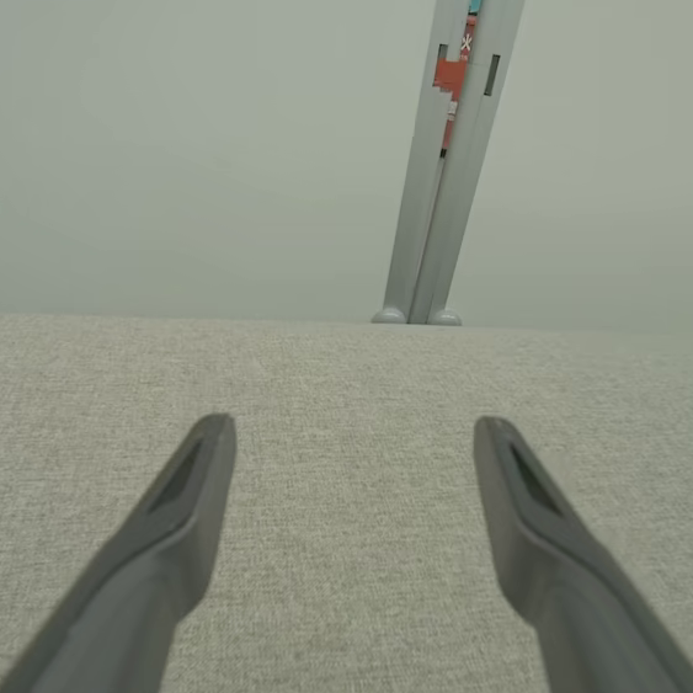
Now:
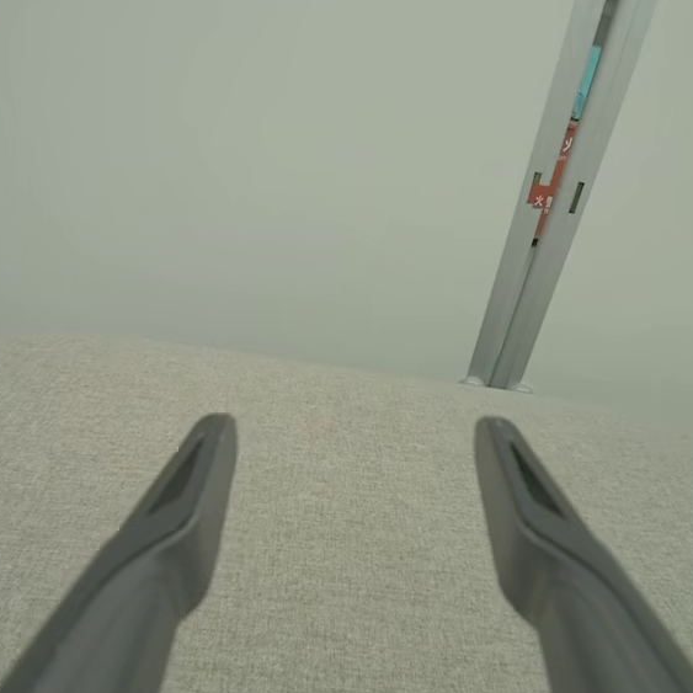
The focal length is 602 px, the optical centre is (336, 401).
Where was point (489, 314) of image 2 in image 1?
[400, 230]
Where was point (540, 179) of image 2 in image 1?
[447, 52]
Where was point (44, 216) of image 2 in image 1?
out of view
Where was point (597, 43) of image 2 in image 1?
out of view
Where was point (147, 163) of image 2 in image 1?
out of view
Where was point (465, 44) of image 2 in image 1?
out of view
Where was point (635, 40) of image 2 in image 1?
out of view
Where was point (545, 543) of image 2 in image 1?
on the gripper
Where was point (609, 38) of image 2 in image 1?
out of view
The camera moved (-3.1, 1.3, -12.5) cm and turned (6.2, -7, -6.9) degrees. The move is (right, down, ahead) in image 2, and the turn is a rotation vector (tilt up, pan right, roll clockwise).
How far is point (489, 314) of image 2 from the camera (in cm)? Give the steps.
In image 1: (400, 230)
Lens distortion: small
Corrected for the turn = (400, 230) rotated by (-6.2, 7, 6.9) degrees = (490, 309)
Parallax in y = 309 - 314 = -5 px, too small to triangulate
Estimated depth ≈ 75.8 cm
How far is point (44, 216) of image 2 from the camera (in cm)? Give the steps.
In image 1: out of view, so can't triangulate
Estimated depth ≈ 70.3 cm
